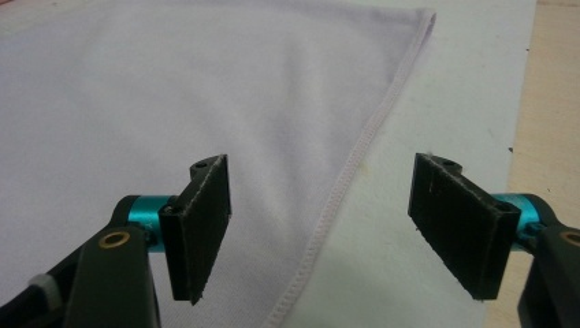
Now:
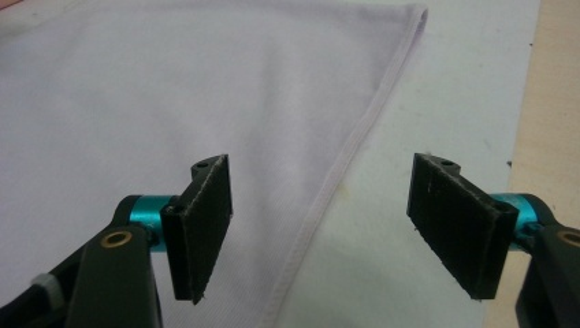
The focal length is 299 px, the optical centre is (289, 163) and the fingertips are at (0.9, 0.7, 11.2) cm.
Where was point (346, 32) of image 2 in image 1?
[361, 30]
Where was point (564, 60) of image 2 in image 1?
[556, 65]
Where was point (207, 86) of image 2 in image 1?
[232, 74]
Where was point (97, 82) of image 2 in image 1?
[126, 67]
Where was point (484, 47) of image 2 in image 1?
[486, 50]
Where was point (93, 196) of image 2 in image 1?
[131, 166]
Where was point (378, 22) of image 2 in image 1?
[390, 23]
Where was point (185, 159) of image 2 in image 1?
[216, 136]
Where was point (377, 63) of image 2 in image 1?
[390, 60]
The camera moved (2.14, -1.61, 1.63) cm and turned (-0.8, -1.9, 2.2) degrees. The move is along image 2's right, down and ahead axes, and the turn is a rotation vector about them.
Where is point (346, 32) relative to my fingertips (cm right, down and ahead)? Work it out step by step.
Same point in image 1: (361, 30)
Lens distortion: small
With the camera's turn undone = (361, 30) rotated by (0.8, 1.9, -2.2) degrees = (367, 21)
Disparity in x = 367 - 346 = 21 px
Pixels from centre = 367 - 289 = 78 px
Depth = (focal length · move right - pixels from centre · move ahead) / disparity = (299 · 2.14 - 78 · 1.63) / 21 = (639.86 - 127.14) / 21 = 512.72 / 21 = 24.4 cm
Right of the camera = (x - centre x) · depth / focal length = (346 - 289) · 24.4 / 299 = 4.7 cm
Down from the camera = (y - centre y) · depth / focal length = (32 - 163) · 24.4 / 299 = -10.7 cm
From the fingertips = (right, down, depth) - fingertips = (4.7, -10.7, 24.4) - (0.9, 0.7, 11.2) = (3.8, -11.4, 13.2) cm
Between the fingers? no
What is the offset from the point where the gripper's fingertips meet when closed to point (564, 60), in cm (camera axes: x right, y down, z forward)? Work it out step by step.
Same point in image 1: (556, 65)
Lens distortion: small
With the camera's turn undone = (556, 65) rotated by (0.8, 1.9, -2.2) degrees = (572, 46)
Disparity in y = 46 - 60 = -14 px
Pixels from centre = 46 - 163 = -117 px
Depth = (focal length · move down - pixels from centre · move ahead) / disparity = (299 · (-1.61) - (-117) · 1.63) / (-14) = (-481.39 - (-190.71)) / (-14) = -290.68 / (-14) = 20.8 cm
Right of the camera ≈ 19.3 cm
Down from the camera ≈ -7.2 cm
From the fingertips = (right, down, depth) - fingertips = (19.3, -7.2, 20.8) - (0.9, 0.7, 11.2) = (18.4, -7.9, 9.6) cm
Between the fingers? no
